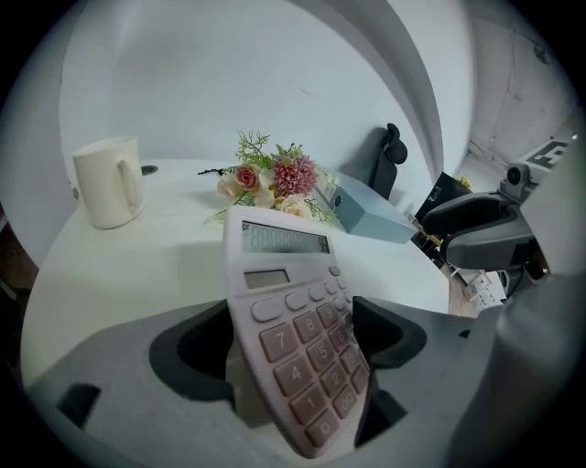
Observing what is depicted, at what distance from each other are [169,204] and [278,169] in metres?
0.171

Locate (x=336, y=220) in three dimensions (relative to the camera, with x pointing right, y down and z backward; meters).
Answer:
(0.095, -0.026, -0.294)

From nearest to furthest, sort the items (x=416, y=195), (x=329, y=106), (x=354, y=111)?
(x=329, y=106), (x=354, y=111), (x=416, y=195)

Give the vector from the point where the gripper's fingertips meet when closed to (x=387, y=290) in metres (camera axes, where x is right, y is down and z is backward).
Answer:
(0.140, 0.037, -0.072)

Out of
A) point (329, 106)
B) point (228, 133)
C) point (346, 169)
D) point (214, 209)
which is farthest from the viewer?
point (346, 169)

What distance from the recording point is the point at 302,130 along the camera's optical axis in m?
0.446

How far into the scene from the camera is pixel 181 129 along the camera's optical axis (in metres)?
0.270

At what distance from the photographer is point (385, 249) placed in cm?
27.7

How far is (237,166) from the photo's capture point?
0.152m

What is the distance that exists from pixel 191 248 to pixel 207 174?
0.224 metres

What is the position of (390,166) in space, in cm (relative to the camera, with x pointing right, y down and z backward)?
(61.3, -41.4, -71.6)

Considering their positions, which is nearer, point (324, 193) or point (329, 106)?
point (324, 193)

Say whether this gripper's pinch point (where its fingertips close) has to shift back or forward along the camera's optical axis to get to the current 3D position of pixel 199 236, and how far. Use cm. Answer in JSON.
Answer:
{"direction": "forward", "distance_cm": 3.7}

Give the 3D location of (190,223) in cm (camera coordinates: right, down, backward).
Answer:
(-13.2, -1.2, -15.6)

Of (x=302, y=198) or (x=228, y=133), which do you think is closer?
(x=302, y=198)

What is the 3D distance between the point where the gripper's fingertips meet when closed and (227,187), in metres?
0.156

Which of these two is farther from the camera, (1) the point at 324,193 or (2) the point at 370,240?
(1) the point at 324,193

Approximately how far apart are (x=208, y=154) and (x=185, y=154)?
0.070 meters

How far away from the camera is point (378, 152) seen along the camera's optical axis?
52.8 cm

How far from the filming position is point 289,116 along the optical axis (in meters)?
0.392

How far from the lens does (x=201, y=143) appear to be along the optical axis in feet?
1.068

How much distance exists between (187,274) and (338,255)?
19.6cm

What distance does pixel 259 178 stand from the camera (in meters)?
0.157

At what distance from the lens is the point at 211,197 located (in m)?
0.211

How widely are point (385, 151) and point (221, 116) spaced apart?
733 millimetres

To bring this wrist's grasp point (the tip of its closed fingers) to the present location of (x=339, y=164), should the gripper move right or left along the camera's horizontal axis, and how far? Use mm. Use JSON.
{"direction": "right", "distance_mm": 225}

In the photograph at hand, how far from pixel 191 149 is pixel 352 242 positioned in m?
0.500
